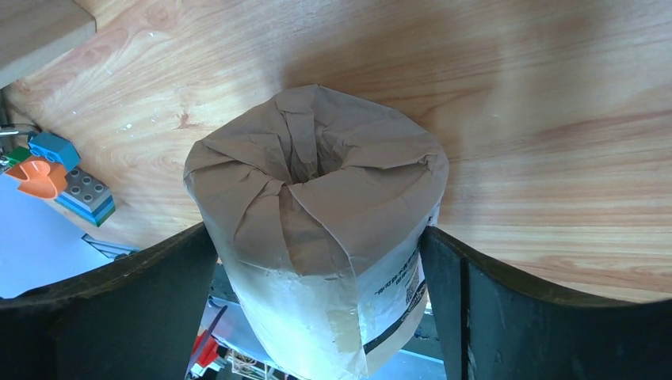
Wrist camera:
Tell me the distance between the camera and the spot at pixel <322, 105>. (Unit: centimetres) No need to be exact. 15cm
Estimate the true distance between the spot at pixel <322, 105> and the spot at pixel <321, 226>. (Unit: centimetres) No need to be exact. 6cm
Camera distance of the spot at pixel <621, 103>? (Unit: centimetres) No need to be exact. 11cm
Can you tell if the spot at pixel <321, 226> is closer to the camera than the spot at pixel <79, 212>? Return a boolean. true
How far does the camera sit from the spot at pixel <357, 202>? (Unit: centimetres) No need to be exact. 12cm
